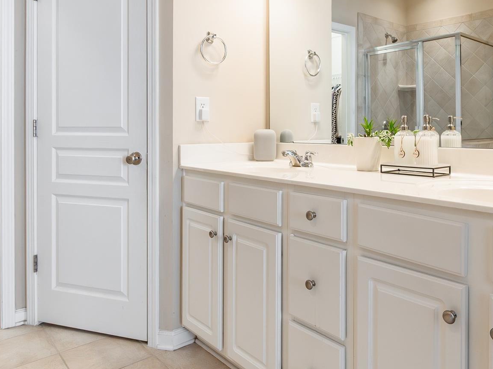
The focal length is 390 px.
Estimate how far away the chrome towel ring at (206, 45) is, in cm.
200.8
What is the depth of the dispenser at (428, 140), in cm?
147.2
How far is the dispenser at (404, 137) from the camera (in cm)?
153.5
